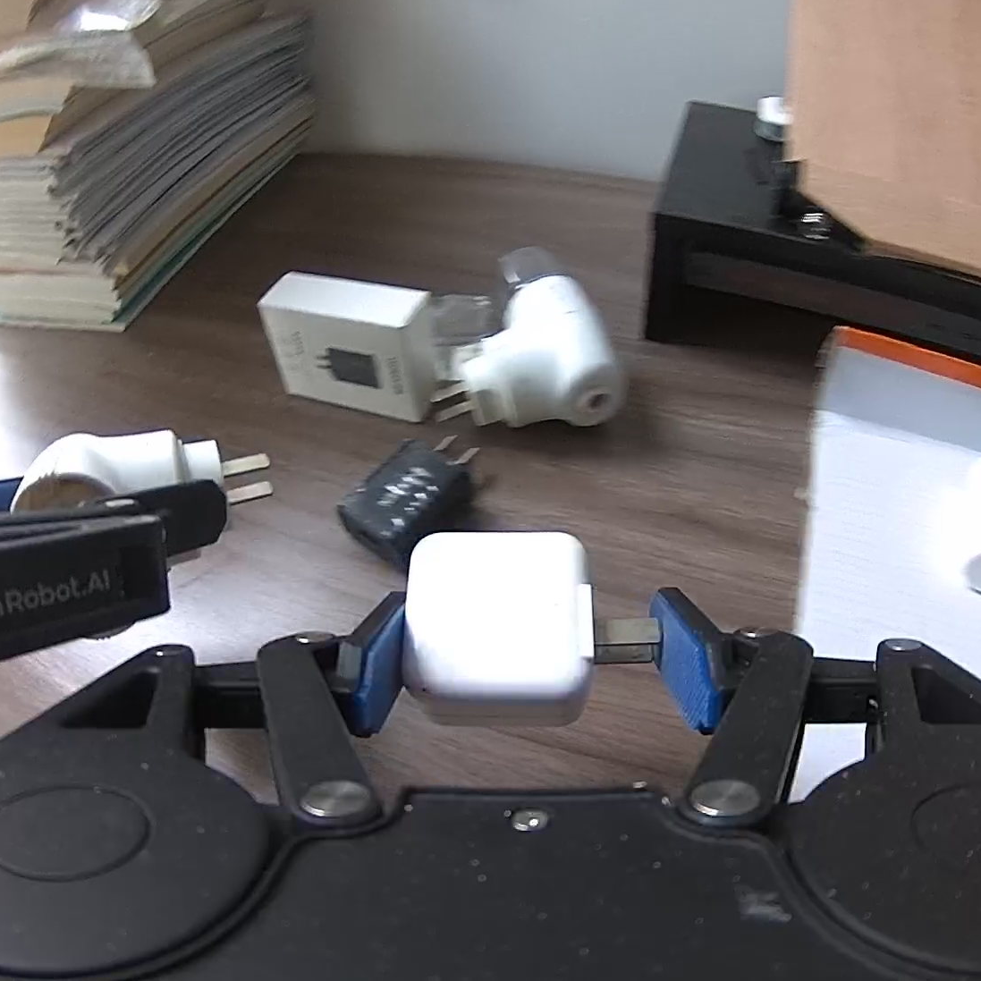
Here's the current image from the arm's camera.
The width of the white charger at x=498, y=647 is 0.035 m.
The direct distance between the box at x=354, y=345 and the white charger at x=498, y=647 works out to 0.191 m.
